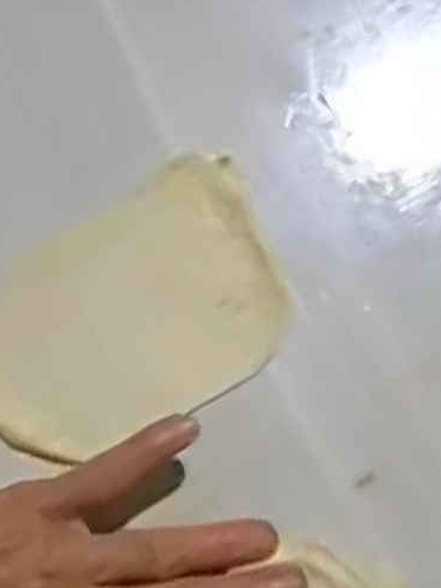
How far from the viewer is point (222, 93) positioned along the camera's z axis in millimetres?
470

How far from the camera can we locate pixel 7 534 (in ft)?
1.054

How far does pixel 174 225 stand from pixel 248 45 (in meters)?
0.131

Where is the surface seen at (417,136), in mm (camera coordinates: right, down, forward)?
(108, -86, 470)

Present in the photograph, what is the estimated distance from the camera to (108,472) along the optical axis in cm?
33.6

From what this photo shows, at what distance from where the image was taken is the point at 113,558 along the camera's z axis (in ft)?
1.083

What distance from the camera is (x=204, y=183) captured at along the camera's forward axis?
383 millimetres

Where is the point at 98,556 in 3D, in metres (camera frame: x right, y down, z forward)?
(-0.043, 0.093, 0.328)

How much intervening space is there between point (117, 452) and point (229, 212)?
0.113m

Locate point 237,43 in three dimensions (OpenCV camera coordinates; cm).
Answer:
(0.9, -13.4, 45.9)

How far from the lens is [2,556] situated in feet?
1.037

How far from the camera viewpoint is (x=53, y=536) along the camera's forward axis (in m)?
0.326

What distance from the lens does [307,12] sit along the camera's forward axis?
0.450 meters

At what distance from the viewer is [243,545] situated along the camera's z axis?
0.352 metres
